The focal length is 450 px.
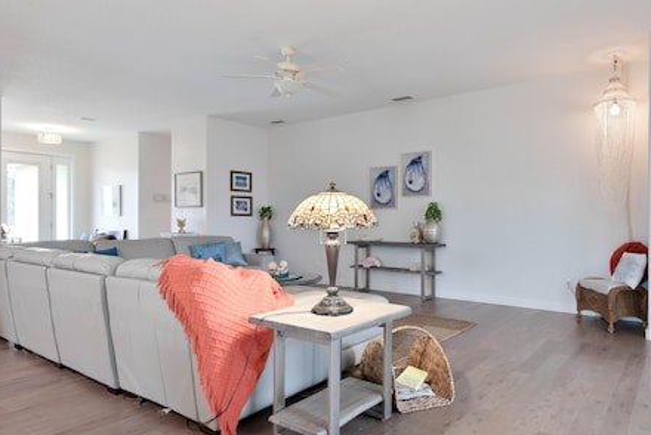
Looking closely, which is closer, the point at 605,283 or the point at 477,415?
the point at 477,415

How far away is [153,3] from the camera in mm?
3381

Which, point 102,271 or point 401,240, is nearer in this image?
point 102,271

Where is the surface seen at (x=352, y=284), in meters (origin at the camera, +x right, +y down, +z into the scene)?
(0.44, 1.02, 6.74)

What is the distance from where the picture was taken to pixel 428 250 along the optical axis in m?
5.75

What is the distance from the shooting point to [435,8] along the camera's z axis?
3.23m

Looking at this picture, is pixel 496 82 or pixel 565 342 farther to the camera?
pixel 496 82

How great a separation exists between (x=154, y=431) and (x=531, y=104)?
185 inches

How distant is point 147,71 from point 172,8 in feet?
5.61

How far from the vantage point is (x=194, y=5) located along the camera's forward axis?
338cm

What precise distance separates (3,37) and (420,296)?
16.0ft

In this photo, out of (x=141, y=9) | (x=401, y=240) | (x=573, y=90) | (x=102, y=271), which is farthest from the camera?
(x=401, y=240)

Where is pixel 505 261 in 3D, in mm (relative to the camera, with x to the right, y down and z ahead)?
(2153, 523, 5089)

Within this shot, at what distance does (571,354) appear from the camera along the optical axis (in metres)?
3.22

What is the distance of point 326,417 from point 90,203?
9.13 m

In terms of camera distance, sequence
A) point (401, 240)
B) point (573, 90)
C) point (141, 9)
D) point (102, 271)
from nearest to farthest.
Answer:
point (102, 271)
point (141, 9)
point (573, 90)
point (401, 240)

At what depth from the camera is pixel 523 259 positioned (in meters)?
4.94

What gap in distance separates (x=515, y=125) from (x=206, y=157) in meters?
4.46

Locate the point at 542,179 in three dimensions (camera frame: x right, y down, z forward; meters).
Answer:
(2.46, -0.43, 4.78)

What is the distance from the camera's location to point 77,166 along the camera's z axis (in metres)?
9.67

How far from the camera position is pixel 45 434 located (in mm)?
2372

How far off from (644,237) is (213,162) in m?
5.78

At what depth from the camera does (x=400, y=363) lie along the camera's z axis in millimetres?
3130
